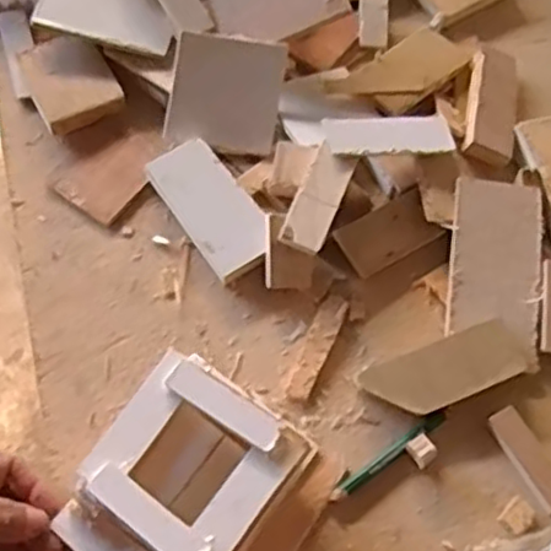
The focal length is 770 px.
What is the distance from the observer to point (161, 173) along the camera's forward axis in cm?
53.7

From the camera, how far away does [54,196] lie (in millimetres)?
546

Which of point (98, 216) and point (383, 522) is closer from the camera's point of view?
point (383, 522)

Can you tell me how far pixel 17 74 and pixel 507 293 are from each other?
392 millimetres

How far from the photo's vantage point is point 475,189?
0.524 meters

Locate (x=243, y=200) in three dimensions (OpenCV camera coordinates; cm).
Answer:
(-2.2, -5.1, 52.1)

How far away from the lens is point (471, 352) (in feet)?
1.570

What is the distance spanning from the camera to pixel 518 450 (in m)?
0.467

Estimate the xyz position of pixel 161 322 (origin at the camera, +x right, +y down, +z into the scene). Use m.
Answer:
(-0.076, 0.031, 0.509)

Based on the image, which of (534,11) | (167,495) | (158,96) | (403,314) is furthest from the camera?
(534,11)

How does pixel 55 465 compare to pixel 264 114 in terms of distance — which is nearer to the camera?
pixel 55 465

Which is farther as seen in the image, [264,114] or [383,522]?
[264,114]

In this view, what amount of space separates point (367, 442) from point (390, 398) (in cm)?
3.1

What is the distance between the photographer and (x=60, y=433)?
1.568 ft

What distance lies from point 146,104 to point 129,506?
0.972 ft

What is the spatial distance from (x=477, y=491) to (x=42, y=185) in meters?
0.358

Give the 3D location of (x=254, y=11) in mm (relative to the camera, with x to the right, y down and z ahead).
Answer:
(-16, -200, 571)

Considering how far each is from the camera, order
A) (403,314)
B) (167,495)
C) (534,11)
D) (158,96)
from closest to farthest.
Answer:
(167,495)
(403,314)
(158,96)
(534,11)

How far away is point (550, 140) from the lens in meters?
0.547

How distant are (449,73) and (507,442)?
28.2 cm

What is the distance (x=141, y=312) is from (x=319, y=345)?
4.73 inches

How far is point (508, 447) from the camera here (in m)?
0.468

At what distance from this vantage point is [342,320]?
50.8cm
